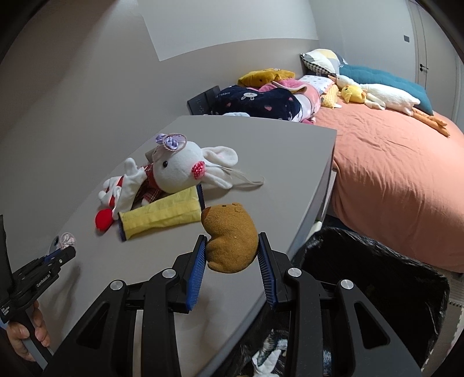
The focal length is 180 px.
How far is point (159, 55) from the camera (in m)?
0.395
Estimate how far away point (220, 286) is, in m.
0.166
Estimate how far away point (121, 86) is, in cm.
35.9
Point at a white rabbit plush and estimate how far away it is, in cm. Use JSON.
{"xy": [180, 168], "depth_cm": 23.0}
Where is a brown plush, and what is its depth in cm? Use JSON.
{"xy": [230, 238], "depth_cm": 10.4}
